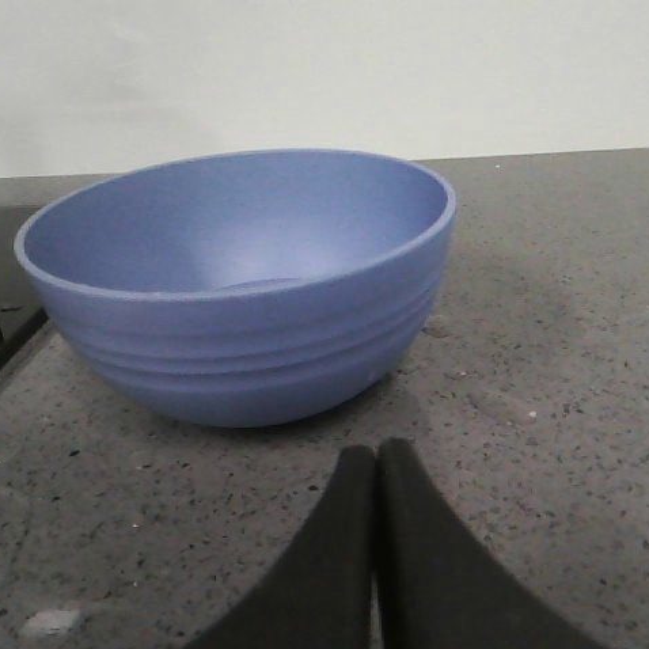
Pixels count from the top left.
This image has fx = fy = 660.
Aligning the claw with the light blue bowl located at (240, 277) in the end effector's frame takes 2.5 in left and 0.9 in down.
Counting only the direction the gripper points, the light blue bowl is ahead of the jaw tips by 7.9 in.
